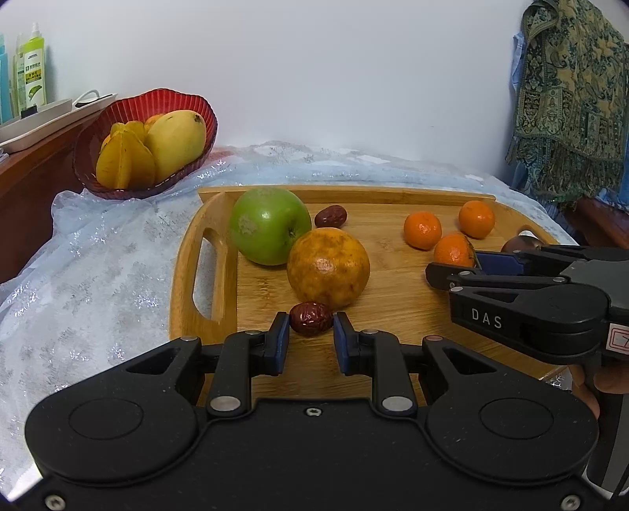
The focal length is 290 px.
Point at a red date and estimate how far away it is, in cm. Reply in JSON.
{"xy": [311, 318], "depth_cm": 16.0}
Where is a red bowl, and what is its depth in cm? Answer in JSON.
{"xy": [149, 103], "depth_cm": 37.7}
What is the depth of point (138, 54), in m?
0.41
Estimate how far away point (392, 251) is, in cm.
25.3
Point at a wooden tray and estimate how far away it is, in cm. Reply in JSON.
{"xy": [398, 302], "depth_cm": 20.5}
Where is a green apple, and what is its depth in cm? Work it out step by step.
Location: (269, 217)
Edges: (243, 255), (291, 192)
Size in pixels = sqrt((291 - 243)^2 + (255 - 192)^2) = 79 px
True size ≈ 5.6 cm
Distance = focal length * true size / size in pixels = 290 * 5.6 / 79 = 20.6 cm
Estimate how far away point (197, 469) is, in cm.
3.9
